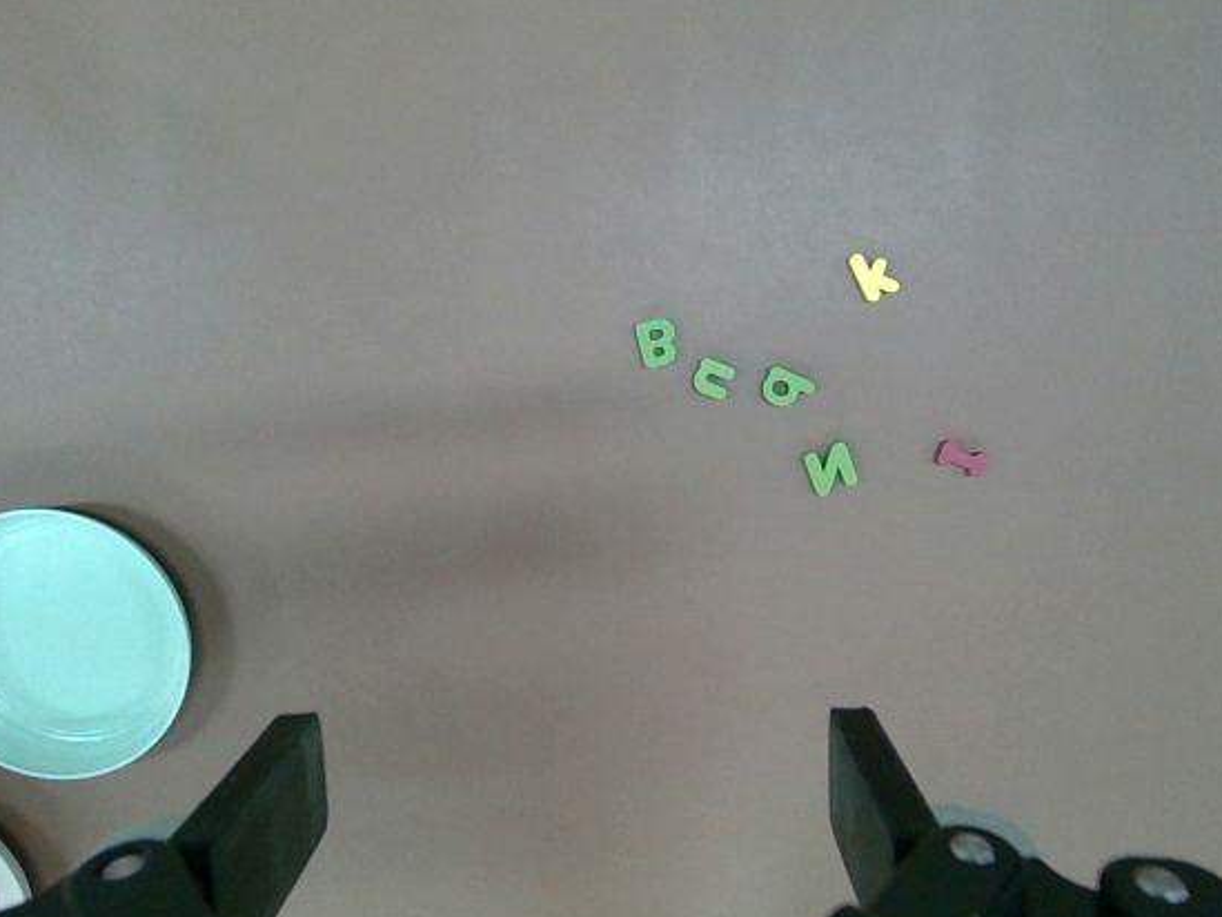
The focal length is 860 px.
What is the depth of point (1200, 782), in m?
0.613
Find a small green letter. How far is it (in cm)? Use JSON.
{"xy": [657, 334], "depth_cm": 57.9}
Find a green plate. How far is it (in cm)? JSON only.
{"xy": [54, 628], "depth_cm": 61.5}
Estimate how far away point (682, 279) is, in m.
0.574
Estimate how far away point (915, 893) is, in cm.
9.6
